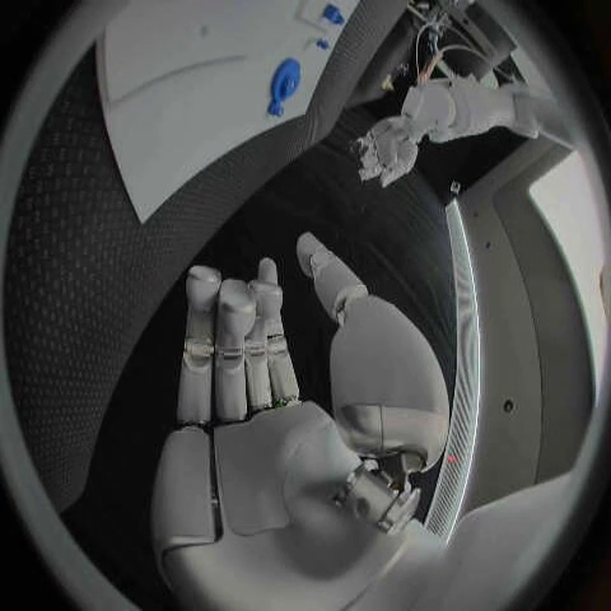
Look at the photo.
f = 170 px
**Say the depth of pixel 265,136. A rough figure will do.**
Approximately 25 centimetres

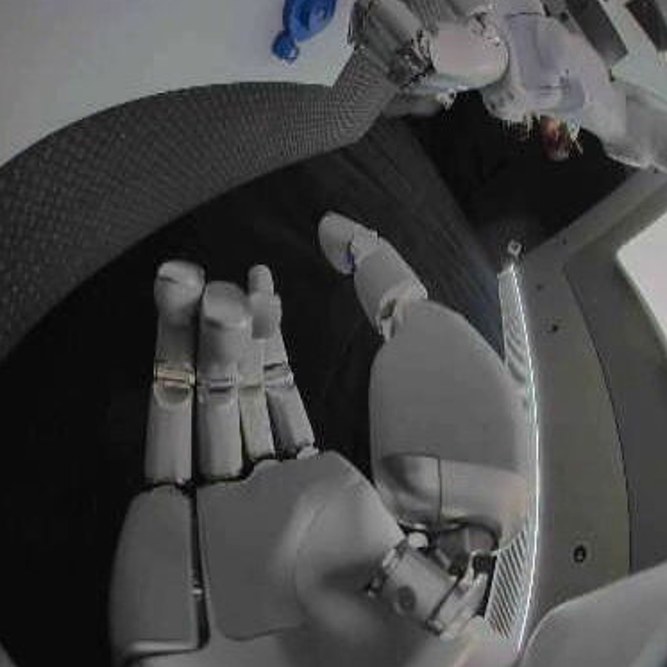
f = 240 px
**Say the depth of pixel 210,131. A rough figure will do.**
Approximately 18 centimetres

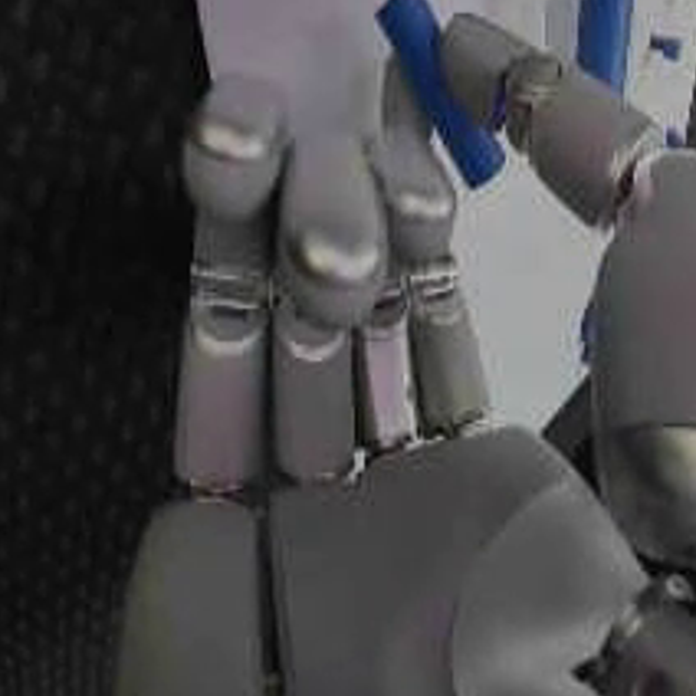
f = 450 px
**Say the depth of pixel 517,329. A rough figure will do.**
Approximately 26 centimetres

